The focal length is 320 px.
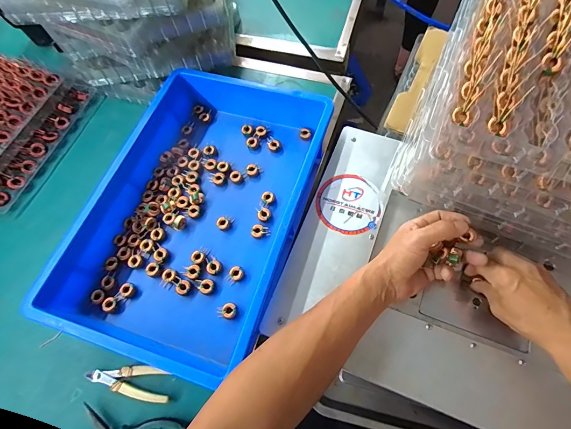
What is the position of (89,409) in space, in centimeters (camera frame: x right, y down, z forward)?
(-24.8, 24.9, 42.6)

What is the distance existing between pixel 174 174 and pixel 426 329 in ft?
1.47

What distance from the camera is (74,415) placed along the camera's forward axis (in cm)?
42.7

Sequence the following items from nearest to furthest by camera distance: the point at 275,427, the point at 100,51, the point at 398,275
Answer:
the point at 275,427 → the point at 398,275 → the point at 100,51

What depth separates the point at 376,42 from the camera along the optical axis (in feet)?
5.71

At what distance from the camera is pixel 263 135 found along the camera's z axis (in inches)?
22.61

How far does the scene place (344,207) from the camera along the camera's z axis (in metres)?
0.47

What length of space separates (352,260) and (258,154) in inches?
9.96

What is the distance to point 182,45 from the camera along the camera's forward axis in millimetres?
598

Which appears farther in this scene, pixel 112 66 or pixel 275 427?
pixel 112 66

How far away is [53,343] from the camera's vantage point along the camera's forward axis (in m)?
0.47

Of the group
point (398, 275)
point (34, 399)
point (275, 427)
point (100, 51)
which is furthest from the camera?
point (100, 51)

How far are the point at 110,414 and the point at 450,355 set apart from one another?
435 mm

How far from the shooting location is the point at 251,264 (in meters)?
0.48

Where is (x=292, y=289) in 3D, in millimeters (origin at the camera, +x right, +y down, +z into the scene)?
(11, 99, 431)

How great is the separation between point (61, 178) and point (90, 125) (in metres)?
0.12

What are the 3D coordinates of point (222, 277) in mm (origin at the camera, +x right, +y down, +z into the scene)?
(-90, 92, 476)

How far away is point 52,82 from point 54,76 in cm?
1.2

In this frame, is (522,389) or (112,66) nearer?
(522,389)

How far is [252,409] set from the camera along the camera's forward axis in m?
0.32

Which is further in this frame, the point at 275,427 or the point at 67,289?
the point at 67,289

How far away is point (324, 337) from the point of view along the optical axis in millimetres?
352

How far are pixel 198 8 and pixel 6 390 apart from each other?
64.8cm
